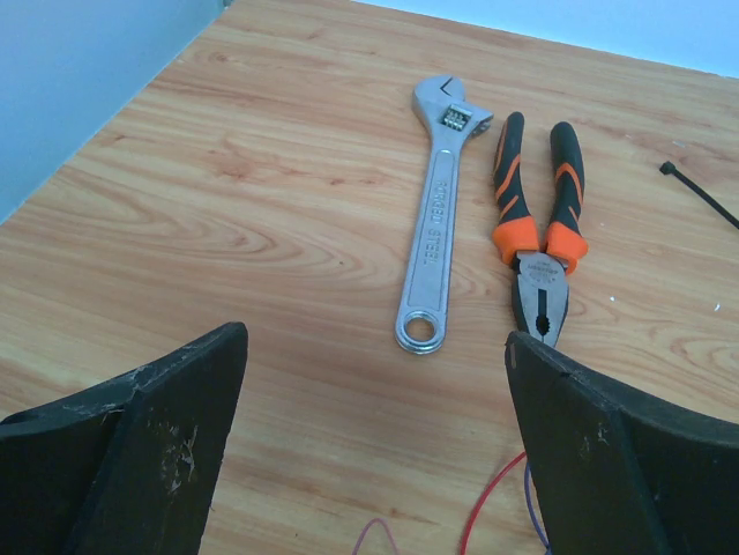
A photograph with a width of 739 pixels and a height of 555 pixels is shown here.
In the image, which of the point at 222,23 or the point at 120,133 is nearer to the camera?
the point at 120,133

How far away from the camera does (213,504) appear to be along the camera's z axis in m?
0.187

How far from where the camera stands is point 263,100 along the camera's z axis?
1.165 ft

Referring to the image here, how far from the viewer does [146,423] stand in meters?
0.087

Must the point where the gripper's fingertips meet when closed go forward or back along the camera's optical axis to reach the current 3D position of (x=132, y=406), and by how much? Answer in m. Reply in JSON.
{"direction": "back", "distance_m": 0.067}

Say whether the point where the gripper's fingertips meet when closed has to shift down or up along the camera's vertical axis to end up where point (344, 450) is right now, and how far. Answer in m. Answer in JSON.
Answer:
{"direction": "down", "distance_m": 0.058}

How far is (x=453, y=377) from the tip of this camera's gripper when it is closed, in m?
0.093

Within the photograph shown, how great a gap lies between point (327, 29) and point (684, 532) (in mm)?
467

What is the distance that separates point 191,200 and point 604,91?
359mm

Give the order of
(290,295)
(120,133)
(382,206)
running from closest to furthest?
(290,295)
(382,206)
(120,133)

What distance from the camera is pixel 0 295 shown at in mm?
239

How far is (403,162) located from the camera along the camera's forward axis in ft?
1.058

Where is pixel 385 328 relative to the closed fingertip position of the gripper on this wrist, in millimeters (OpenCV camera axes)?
(5, 7, 93)

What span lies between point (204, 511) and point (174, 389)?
4.1 centimetres

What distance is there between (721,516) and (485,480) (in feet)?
0.506

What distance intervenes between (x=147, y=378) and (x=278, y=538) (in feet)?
0.392

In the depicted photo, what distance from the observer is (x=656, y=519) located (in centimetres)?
6.8

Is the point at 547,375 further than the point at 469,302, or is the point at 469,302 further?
the point at 469,302

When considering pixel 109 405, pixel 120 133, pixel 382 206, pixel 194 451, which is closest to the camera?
pixel 109 405

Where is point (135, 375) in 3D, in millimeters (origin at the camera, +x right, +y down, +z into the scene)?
(-53, 21, 98)

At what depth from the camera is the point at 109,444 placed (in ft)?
0.245

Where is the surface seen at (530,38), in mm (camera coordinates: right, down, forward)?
(154, -242, 446)

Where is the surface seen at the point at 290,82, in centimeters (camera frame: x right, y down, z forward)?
(-7.1, -16.5, 37.2)

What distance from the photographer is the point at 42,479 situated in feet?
0.197

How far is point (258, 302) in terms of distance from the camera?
24.6 cm

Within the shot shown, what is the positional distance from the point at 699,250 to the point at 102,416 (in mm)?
339

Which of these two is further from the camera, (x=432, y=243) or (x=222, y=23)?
(x=222, y=23)
